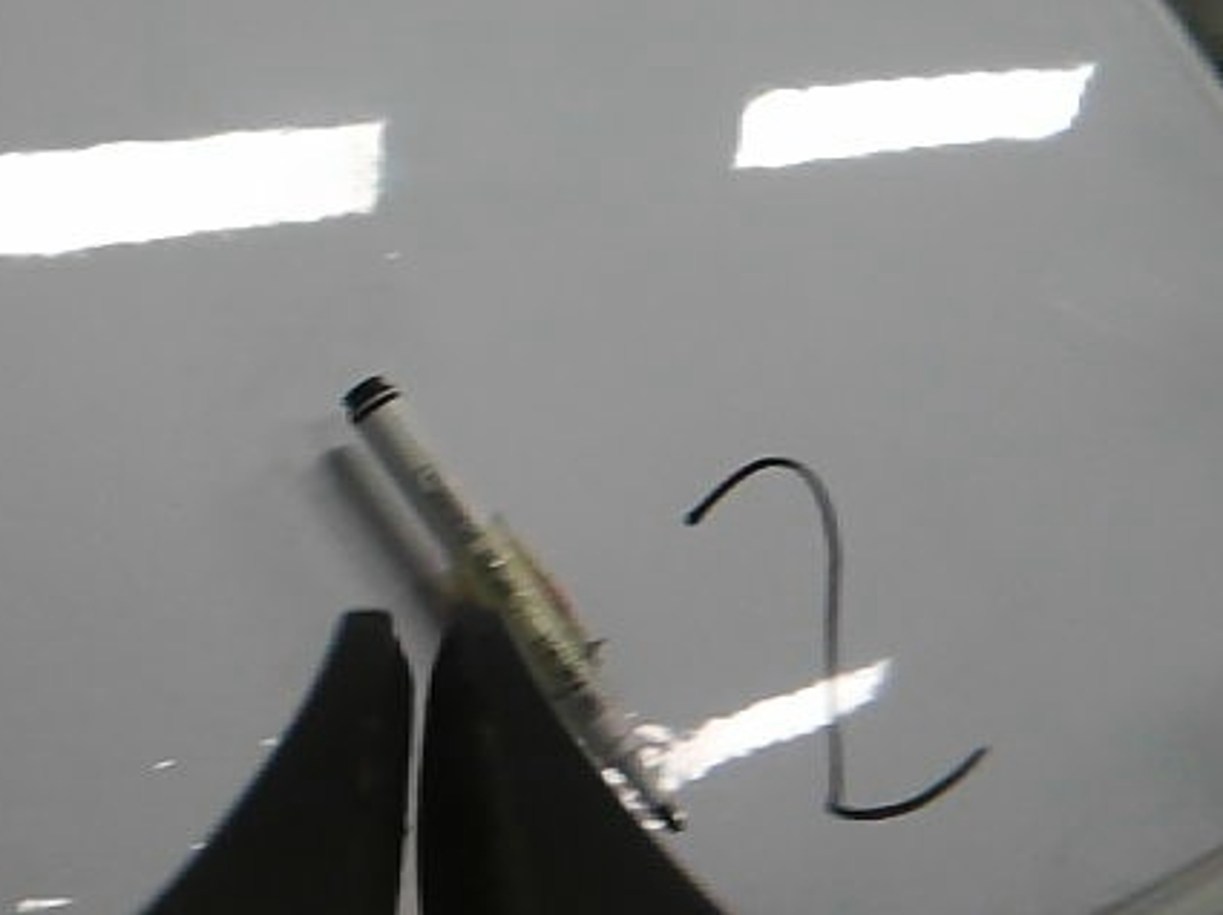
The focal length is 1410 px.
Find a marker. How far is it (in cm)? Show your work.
Location: (496, 574)
Edges: (359, 387), (684, 816)
Apparent size = √((684 - 359)² + (816 - 387)²) = 538 px
Real size ≈ 13.9 cm
Depth = focal length · real size / apparent size = 1410 · 13.9 / 538 = 36.4 cm
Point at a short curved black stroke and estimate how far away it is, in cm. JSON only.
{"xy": [766, 464], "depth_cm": 44.2}
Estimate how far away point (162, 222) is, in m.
0.390
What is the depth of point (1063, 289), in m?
0.549
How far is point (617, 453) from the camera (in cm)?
41.9
